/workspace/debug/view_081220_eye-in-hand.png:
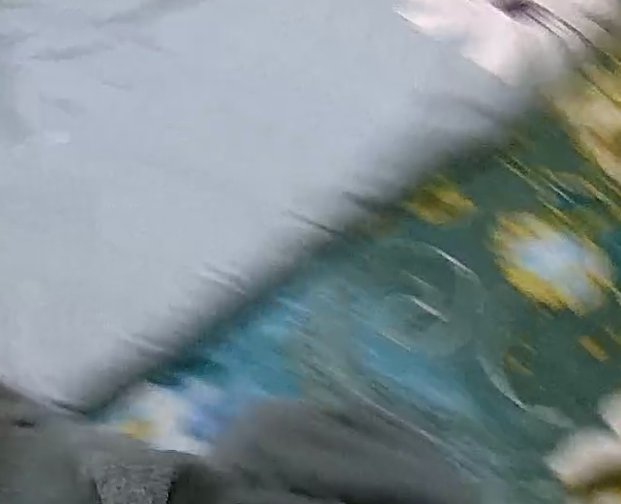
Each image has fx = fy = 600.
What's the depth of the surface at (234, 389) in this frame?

42.1 cm.

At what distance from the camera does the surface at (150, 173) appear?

I'd estimate 53.5 cm.

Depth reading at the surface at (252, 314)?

The camera is 45.4 cm from the surface at (252, 314).

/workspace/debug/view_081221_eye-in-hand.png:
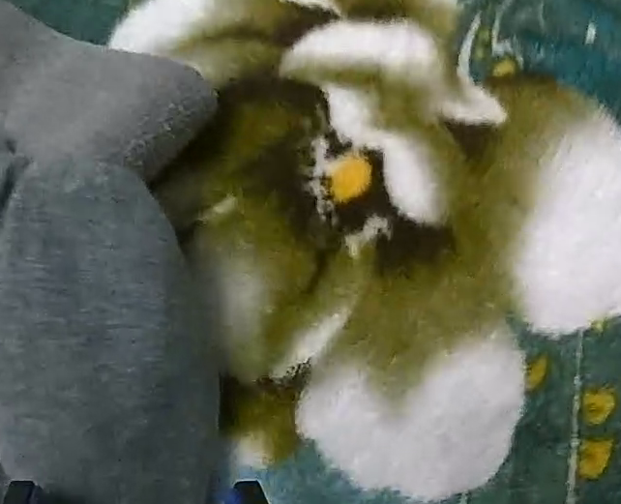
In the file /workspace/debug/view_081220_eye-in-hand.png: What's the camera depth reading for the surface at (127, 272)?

It's about 47.1 cm away.

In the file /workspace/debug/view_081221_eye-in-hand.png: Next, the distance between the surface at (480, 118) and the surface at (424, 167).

It comes to 1.9 cm.

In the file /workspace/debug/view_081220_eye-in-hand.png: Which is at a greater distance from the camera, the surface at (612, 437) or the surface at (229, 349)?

The surface at (229, 349) is the farther one.

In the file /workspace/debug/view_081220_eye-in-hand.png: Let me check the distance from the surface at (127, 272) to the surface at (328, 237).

About 16.7 cm, straight-line.

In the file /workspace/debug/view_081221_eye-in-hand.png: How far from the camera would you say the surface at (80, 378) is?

The camera is 13.1 cm from the surface at (80, 378).

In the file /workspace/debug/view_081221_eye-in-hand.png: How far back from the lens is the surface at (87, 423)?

About 13.0 cm.

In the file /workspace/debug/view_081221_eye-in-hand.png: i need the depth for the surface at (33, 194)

It's 14.4 cm away.

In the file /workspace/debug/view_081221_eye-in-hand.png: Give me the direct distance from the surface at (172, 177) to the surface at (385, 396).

roughly 8.0 cm

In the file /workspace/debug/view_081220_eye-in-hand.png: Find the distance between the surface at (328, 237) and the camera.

Its depth is about 44.9 cm.

